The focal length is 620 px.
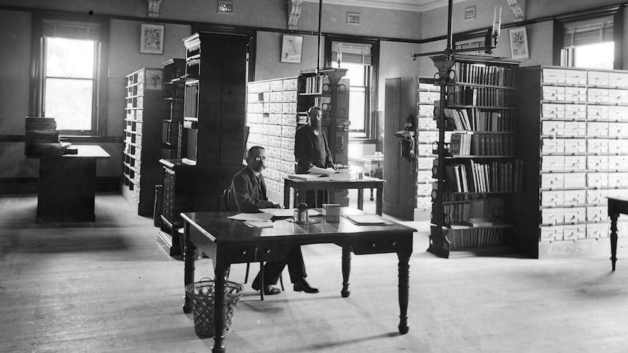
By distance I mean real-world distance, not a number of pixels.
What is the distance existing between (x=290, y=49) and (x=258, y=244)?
940 centimetres

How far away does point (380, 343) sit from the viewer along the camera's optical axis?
13.2 ft

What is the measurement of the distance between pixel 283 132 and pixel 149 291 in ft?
15.4

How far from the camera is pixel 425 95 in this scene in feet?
29.2

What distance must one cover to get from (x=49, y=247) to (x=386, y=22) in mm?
9057

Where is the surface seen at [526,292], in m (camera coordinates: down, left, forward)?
(1.01, -1.85, 5.44)

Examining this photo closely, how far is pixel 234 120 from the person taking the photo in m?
6.64

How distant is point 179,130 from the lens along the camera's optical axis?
7723 millimetres

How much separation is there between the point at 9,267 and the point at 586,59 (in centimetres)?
863

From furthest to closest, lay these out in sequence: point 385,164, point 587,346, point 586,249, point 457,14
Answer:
point 457,14 → point 385,164 → point 586,249 → point 587,346

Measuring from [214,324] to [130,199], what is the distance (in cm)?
699

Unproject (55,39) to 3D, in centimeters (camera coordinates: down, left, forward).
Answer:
(-249, 470, 1134)

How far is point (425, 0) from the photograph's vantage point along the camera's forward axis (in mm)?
13383

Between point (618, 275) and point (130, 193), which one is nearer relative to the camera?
point (618, 275)

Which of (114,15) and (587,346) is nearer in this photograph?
(587,346)

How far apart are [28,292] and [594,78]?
6248 millimetres

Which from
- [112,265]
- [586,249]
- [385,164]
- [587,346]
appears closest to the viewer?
[587,346]

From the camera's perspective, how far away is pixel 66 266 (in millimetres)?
5938

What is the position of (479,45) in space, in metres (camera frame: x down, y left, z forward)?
(-2.47, -3.12, 11.76)

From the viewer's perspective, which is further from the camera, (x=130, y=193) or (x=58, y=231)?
(x=130, y=193)

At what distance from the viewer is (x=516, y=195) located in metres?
7.27

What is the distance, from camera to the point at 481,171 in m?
7.02

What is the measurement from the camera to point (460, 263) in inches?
260
